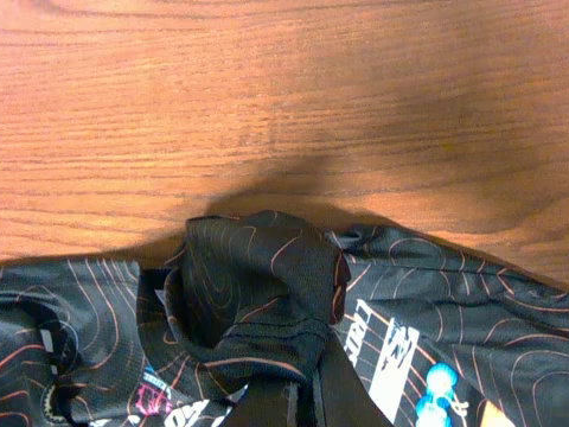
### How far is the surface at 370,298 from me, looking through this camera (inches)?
10.2

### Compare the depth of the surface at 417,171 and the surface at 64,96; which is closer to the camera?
surface at 417,171

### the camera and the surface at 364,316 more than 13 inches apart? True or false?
false

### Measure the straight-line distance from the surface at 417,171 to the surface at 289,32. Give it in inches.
5.8

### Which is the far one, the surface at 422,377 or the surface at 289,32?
surface at 289,32

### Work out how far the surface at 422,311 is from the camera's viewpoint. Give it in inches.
10.0

